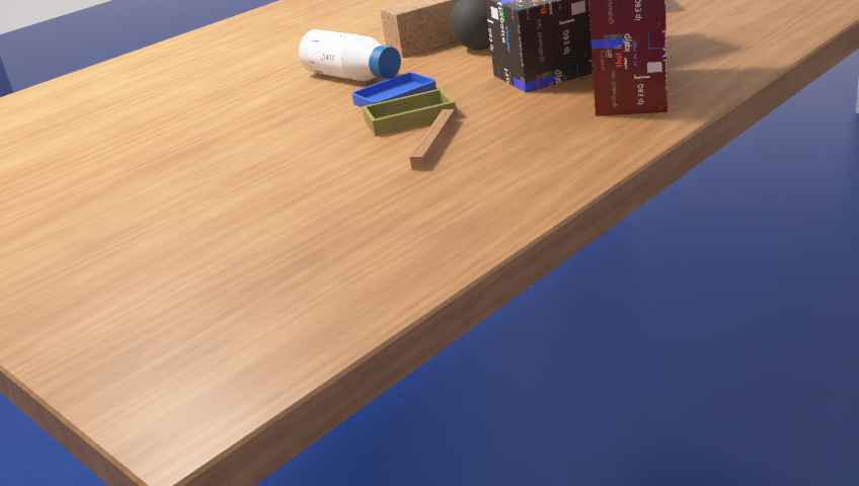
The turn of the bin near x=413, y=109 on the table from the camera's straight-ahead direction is 78 deg.
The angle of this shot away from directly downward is 62 deg.
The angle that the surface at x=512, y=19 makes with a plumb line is 0 deg.
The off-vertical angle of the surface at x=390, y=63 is 0 deg.
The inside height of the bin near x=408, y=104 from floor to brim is 1.1 centimeters.
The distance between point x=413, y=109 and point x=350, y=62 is 11.0 centimeters.
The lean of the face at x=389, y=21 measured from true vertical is 0 deg.
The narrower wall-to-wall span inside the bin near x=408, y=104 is 3.5 centimeters.
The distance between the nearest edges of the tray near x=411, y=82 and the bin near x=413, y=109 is 1.3 centimeters.
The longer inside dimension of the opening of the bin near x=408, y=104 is 6.7 centimeters.
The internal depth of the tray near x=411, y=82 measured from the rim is 0.8 centimeters.
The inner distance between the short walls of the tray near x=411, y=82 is 6.4 centimeters.
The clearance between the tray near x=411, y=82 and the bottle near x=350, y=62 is 0.7 centimeters.
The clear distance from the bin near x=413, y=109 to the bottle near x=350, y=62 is 7.2 centimeters.
